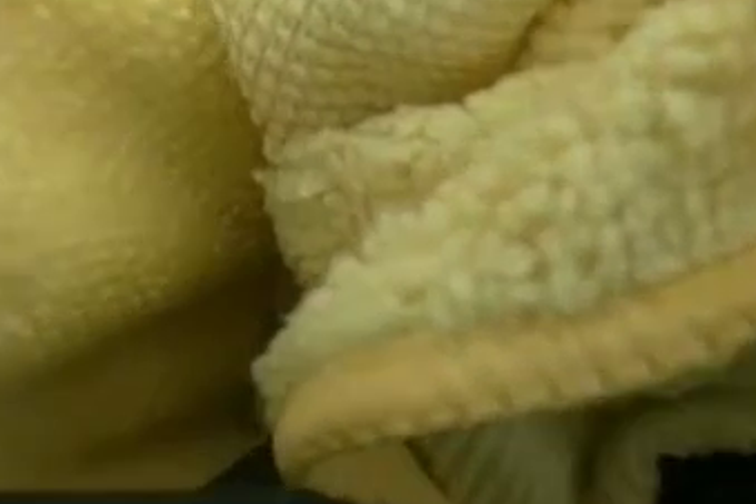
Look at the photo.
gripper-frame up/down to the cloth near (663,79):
Up by 4.6 cm.
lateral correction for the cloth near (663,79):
Right by 0.8 cm.
